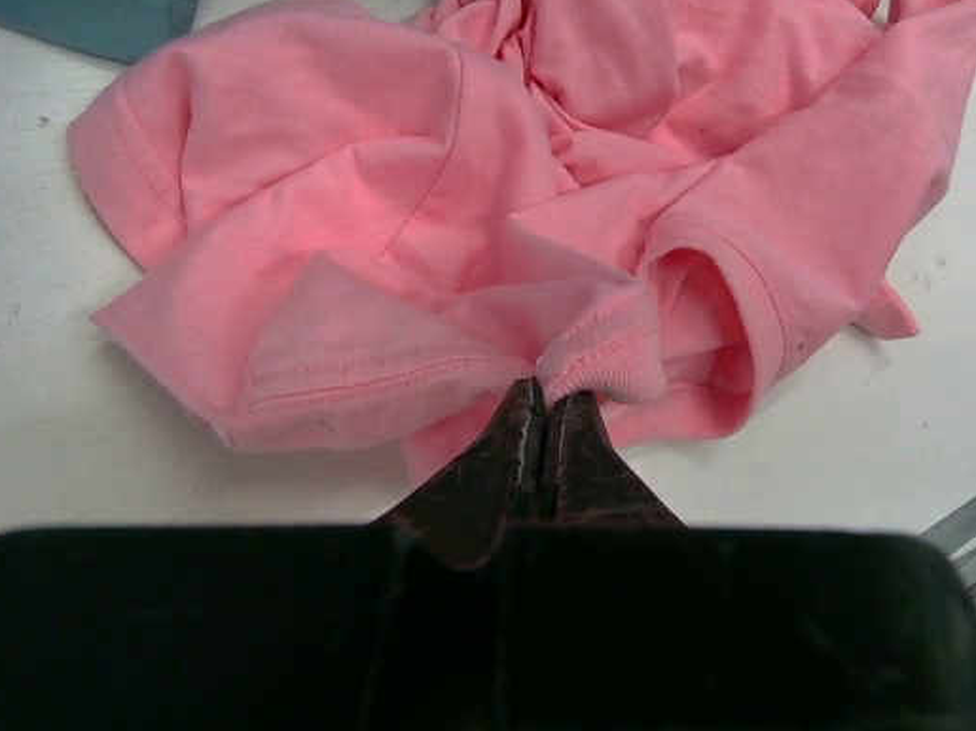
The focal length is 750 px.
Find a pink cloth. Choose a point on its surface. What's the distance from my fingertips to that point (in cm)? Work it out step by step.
Where the fingertips would meet: pixel (555, 401), depth ~ 14.9 cm
Pink cloth: pixel (637, 167), depth ~ 26.4 cm
Ahead = object depth - fingertip depth = 26.4 - 14.9 = 11.5 cm
Right of the fingertips ~ 2.5 cm
Down from the fingertips ~ -7.0 cm
Straight-line distance = sqrt(ahead**2 + right**2 + down**2) = sqrt(11.5**2 + 2.5**2 + (-7.0)**2) = 13.7 cm
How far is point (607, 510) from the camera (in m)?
0.08
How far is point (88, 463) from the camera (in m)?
0.20
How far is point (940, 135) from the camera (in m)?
0.28
